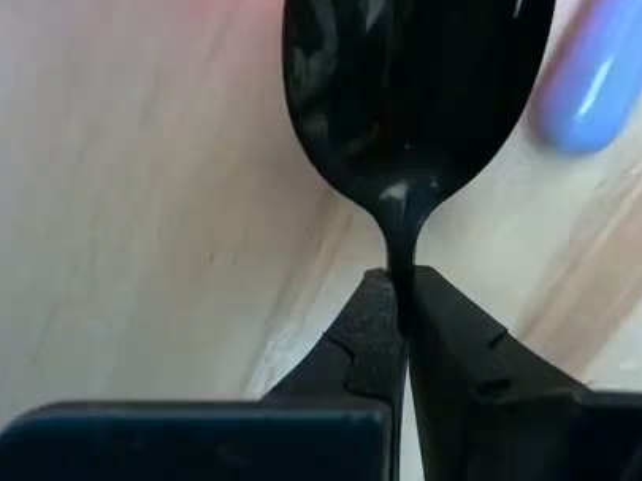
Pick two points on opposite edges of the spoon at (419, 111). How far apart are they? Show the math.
Real size ≈ 4.4 cm
Endpoints: (289, 111), (522, 111)
Apparent size = 522 - 289 = 233 px
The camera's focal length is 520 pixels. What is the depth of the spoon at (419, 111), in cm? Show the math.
Depth = focal length × real size / apparent size = 520 × 4.4 / 233 = 9.8 cm
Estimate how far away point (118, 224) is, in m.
0.115
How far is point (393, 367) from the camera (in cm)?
6.6
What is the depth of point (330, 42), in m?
0.092
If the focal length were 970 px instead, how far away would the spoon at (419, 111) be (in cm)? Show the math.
Depth = focal length × real size / apparent size = 970 × 4.4 / 233 = 18.3 cm
